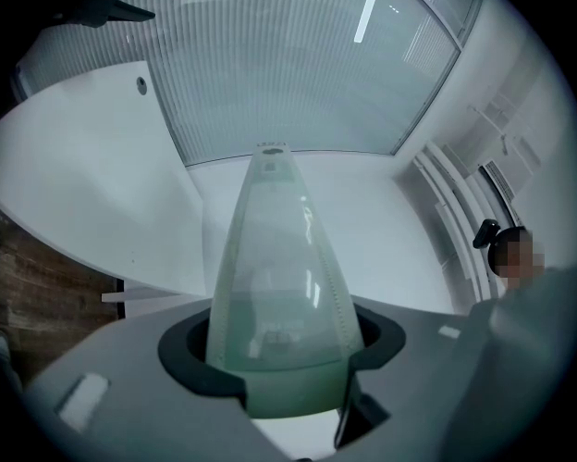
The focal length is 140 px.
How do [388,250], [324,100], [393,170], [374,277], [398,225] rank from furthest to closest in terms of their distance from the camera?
[393,170] → [398,225] → [388,250] → [374,277] → [324,100]

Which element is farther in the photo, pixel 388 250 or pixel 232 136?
pixel 388 250

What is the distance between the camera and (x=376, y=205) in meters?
1.06

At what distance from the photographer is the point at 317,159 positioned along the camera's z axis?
2.871 feet

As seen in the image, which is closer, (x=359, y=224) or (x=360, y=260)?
(x=360, y=260)

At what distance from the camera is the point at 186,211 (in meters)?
0.57

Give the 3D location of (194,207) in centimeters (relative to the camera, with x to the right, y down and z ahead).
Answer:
(-51.5, -12.6, 67.7)

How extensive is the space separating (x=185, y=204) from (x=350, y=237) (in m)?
0.96

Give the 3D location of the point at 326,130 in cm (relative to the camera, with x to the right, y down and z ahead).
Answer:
(22.4, -58.5, 69.1)

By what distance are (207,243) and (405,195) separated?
1.83 meters

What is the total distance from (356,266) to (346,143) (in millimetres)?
804

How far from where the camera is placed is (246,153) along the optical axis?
0.70m

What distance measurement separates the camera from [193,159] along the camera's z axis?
2.050 feet

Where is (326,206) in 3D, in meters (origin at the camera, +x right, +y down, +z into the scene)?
(0.268, -0.175, 0.948)

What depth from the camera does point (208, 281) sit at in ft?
2.05

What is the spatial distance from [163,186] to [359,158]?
1220 mm

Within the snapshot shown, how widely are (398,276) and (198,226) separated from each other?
51.76 inches

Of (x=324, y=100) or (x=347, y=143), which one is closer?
(x=324, y=100)

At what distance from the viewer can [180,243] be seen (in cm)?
47.6

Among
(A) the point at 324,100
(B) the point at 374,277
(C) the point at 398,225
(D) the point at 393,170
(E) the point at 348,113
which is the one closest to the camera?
(A) the point at 324,100

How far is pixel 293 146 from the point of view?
751mm

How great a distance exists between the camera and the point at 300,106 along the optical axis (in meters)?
0.53

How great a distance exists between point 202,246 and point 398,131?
1547 mm
